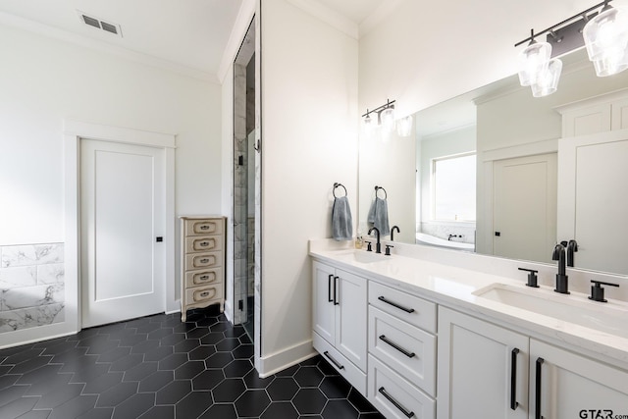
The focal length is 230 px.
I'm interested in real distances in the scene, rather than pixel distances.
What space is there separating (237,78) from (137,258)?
237 cm

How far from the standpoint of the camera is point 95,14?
2100mm

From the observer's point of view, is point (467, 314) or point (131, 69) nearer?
point (467, 314)

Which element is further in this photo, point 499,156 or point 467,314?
point 499,156

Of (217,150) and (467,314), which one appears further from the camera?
(217,150)

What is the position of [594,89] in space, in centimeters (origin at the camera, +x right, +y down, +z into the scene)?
(131, -56, 108)

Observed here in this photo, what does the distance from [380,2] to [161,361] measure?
11.8ft

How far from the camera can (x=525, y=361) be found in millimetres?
827

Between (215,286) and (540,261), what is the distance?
2.99 meters

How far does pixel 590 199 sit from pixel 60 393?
3.34m

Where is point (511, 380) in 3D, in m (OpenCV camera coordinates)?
(0.72, 0.62, 0.85)

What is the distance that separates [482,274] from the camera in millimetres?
1394

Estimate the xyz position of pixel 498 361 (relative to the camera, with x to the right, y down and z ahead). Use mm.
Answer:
(712, 586, 892)

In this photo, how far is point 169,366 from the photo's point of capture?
6.18 feet

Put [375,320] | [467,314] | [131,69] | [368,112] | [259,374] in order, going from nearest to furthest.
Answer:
[467,314]
[375,320]
[259,374]
[368,112]
[131,69]

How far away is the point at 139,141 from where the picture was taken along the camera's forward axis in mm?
2633

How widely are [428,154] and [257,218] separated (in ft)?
4.75

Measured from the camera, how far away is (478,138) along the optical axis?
1.51 meters

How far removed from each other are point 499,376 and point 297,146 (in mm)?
1784

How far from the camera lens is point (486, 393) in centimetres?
93

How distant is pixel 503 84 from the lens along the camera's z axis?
1362mm

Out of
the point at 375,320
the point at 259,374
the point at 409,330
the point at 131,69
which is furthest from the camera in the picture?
the point at 131,69

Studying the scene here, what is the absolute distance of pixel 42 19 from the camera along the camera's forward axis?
7.06ft
